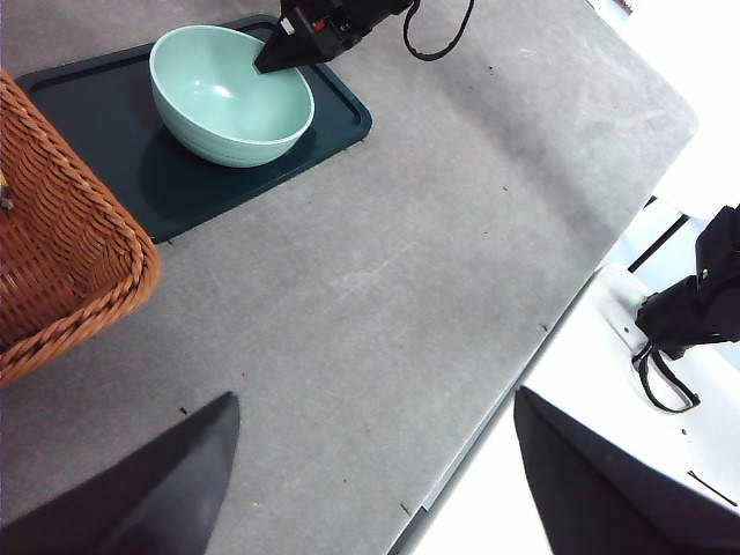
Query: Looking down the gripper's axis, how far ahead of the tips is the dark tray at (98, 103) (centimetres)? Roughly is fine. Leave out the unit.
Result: 32
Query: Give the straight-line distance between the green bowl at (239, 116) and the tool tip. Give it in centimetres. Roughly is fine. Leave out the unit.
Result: 39
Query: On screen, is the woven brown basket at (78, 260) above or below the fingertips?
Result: Above.
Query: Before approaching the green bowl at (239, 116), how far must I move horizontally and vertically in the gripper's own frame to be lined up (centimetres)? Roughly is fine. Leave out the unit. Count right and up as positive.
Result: [-12, 4]
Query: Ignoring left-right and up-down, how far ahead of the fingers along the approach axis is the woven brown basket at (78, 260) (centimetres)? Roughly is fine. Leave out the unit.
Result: 20
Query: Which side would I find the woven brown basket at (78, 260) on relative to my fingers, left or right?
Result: left
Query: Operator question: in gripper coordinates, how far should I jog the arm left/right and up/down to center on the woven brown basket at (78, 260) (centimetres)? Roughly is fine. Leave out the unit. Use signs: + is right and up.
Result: [-19, -3]
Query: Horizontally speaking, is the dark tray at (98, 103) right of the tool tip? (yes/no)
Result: No.
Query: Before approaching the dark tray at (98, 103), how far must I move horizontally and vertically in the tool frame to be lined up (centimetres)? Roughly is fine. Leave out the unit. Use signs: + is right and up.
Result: [-22, 5]
